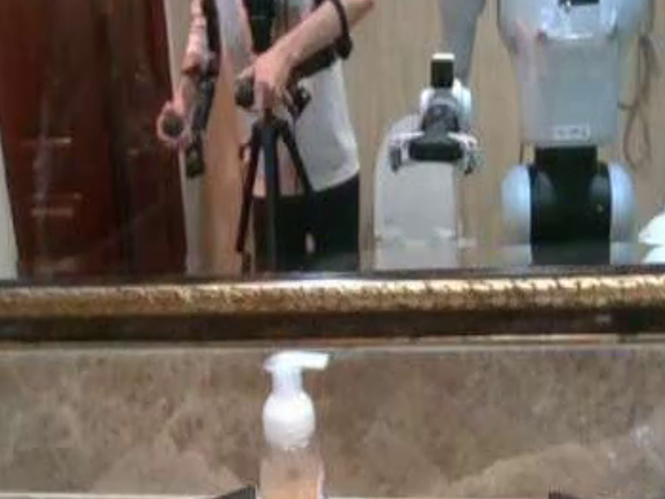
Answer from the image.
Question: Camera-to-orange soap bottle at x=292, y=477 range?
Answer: About 19.6 inches.

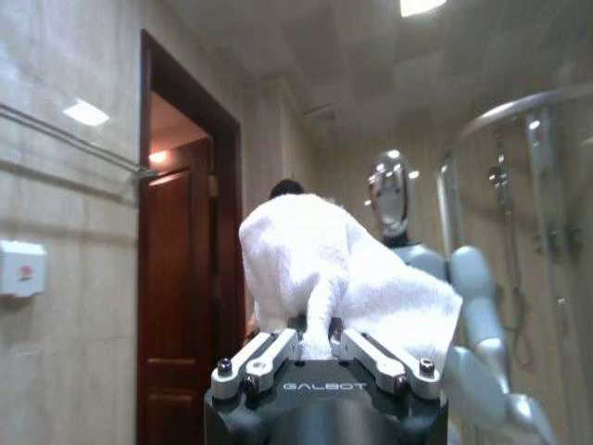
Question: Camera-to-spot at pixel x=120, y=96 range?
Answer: About 44.5 inches.

